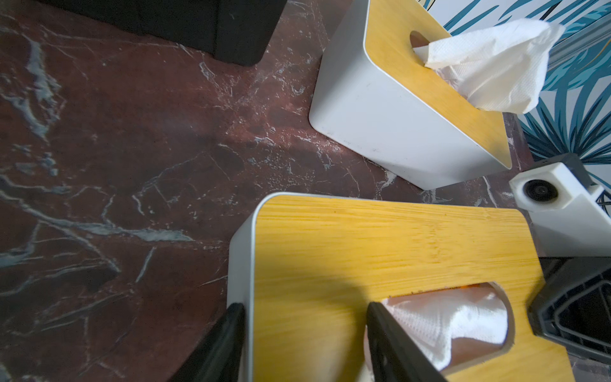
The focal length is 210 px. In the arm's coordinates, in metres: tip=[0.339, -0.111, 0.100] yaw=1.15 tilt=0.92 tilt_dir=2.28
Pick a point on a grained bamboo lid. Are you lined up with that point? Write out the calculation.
Grained bamboo lid: pixel (380, 238)
Going straight down, the gripper lands at: (305, 311)
Gap right in the picture ≈ 0.036 m
Gap up in the picture ≈ 0.030 m
Picture right, in the arm's axes = (cos(yaw), sin(yaw)) = (cos(1.15), sin(1.15)) = (0.408, 0.913)
Picture up, in the arm's axes = (-sin(yaw), cos(yaw)) = (-0.913, 0.408)
Move = gap right × picture right + gap up × picture up = 0.036 × (0.408, 0.913) + 0.030 × (-0.913, 0.408) = (-0.013, 0.045) m
Goal = tip + move = (0.339, -0.111) + (-0.013, 0.045) = (0.326, -0.066) m
Distance to move = √((-0.013)² + 0.045²) = 0.047 m
Lined up (within 0.02 m)? 0.047 ≥ 0.02, so no
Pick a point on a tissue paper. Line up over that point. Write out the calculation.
Tissue paper: pixel (456, 327)
Going straight down, the gripper lands at: (305, 311)
Gap right in the picture ≈ 0.079 m
Gap up in the picture ≈ -0.011 m
Picture right, in the arm's axes = (cos(yaw), sin(yaw)) = (cos(1.15), sin(1.15)) = (0.408, 0.913)
Picture up, in the arm's axes = (-sin(yaw), cos(yaw)) = (-0.913, 0.408)
Move = gap right × picture right + gap up × picture up = 0.079 × (0.408, 0.913) + (-0.011) × (-0.913, 0.408) = (0.042, 0.068) m
Goal = tip + move = (0.339, -0.111) + (0.042, 0.068) = (0.381, -0.043) m
Distance to move = √(0.042² + 0.068²) = 0.080 m
Lined up to begin with (within 0.02 m)? 0.080 ≥ 0.02, so no
